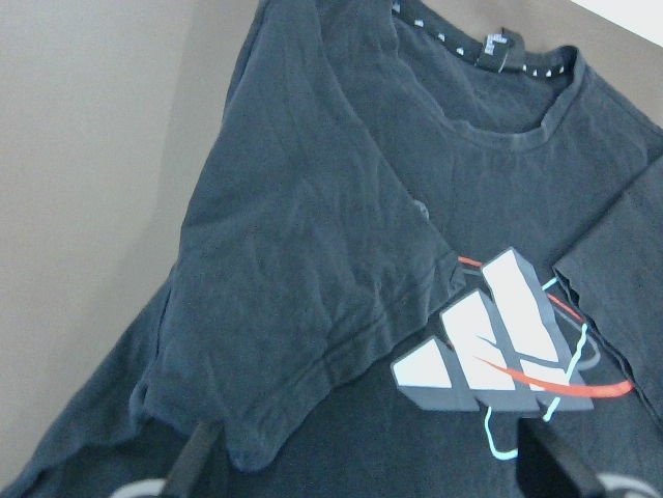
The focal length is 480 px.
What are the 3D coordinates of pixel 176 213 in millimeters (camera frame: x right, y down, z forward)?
(-88, -22, 273)

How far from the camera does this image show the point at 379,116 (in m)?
0.344

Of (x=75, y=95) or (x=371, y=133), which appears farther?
(x=371, y=133)

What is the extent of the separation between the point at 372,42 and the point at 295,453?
28.3 centimetres

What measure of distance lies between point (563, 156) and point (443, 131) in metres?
0.118

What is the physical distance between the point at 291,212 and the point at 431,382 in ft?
0.457

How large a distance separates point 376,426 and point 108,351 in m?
0.157

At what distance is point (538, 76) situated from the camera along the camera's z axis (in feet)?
1.366

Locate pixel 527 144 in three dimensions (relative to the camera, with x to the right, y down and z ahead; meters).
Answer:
(0.160, -0.087, 0.394)

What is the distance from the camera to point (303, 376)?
0.896ft

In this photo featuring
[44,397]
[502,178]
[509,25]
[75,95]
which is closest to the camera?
[44,397]

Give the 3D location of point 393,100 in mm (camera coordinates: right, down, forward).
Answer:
(45, -111, 352)

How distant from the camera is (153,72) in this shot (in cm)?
29.1

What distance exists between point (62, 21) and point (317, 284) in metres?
0.213

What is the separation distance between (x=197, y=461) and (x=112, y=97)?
23.4cm

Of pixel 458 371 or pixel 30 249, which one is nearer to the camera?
pixel 30 249

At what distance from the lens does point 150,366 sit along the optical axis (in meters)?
0.239

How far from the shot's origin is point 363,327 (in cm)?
29.2

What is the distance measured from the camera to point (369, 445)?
0.285 meters

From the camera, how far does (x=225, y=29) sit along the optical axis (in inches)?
12.51

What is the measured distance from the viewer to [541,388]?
0.336 metres

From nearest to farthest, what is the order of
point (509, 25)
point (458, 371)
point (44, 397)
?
point (44, 397), point (458, 371), point (509, 25)
